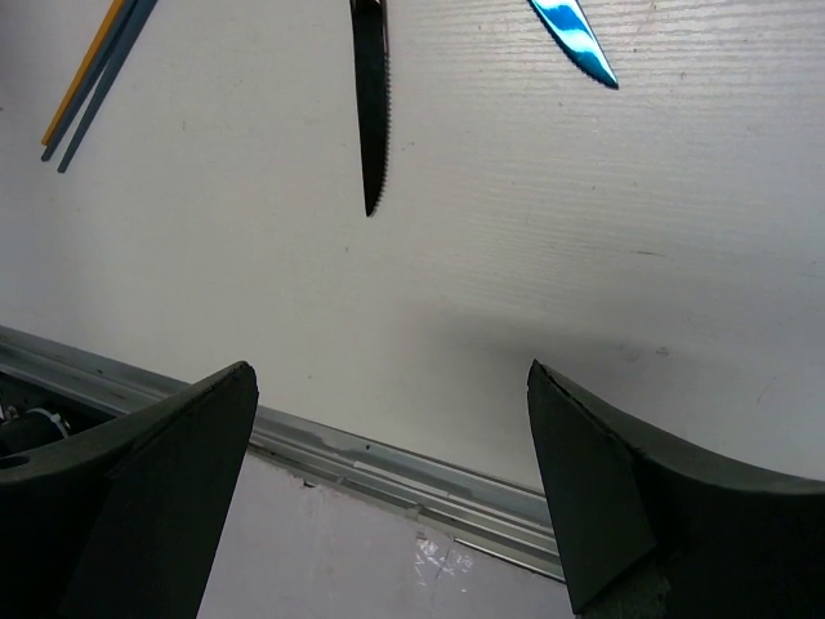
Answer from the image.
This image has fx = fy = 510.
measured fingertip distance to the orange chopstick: 34.8 cm
